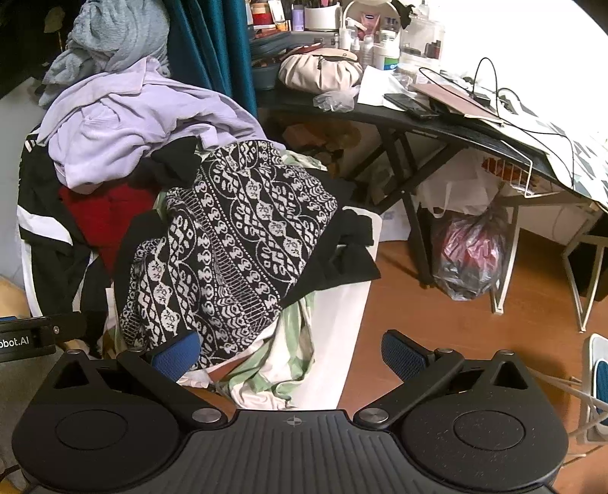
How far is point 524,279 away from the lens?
1168 mm

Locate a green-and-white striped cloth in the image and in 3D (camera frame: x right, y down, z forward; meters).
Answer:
[281, 357], at (-0.012, 0.150, 0.442)

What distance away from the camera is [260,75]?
0.676 metres

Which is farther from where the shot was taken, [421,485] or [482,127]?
[482,127]

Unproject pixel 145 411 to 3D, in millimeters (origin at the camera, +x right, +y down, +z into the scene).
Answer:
(-33, 34, 54)

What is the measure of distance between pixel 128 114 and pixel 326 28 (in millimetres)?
748

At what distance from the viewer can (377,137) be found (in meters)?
1.156

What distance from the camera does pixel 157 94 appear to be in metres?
0.430

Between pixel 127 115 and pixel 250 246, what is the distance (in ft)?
1.050

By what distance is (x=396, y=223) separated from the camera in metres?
1.213

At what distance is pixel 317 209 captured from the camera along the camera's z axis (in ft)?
1.503

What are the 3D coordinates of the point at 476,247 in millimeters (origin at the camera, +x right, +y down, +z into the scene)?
(757, -67, 971)

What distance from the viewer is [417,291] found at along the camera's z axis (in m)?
1.143

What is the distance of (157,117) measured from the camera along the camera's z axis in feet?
1.321

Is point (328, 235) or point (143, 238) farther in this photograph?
point (328, 235)

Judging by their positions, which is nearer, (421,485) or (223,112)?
(421,485)

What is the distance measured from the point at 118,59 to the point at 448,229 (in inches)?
47.64

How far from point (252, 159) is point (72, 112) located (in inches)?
15.56
